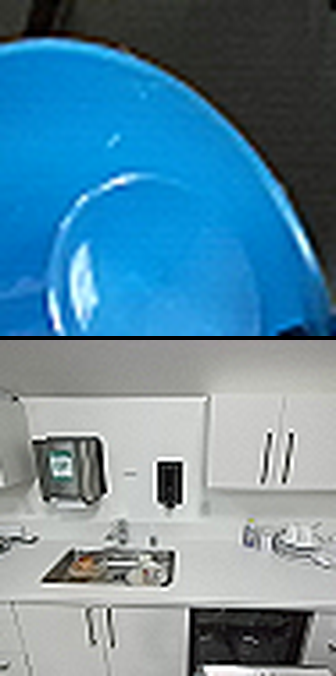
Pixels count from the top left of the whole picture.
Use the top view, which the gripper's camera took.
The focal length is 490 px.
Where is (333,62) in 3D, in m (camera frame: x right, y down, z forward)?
(0.143, -0.092, 0.407)

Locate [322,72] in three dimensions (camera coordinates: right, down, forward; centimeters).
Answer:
(13.4, -8.3, 40.9)

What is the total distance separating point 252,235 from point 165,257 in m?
0.040

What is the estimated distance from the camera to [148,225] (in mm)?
186

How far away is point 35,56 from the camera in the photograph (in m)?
0.153

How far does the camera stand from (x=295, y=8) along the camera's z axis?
0.429 m

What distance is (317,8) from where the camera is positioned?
42.1cm

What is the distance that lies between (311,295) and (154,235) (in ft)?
0.246

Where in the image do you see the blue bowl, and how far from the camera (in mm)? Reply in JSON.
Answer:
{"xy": [62, 241], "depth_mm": 204}

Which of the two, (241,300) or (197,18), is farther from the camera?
(197,18)

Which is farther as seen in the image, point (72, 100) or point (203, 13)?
point (203, 13)

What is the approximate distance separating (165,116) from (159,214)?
0.043 meters

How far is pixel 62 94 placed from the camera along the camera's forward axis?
0.548ft

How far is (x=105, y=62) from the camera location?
5.72 inches

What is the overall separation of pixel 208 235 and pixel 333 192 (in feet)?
0.802

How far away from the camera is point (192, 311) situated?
177 millimetres

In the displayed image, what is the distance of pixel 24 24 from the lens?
561mm

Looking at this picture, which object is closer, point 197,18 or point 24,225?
point 24,225
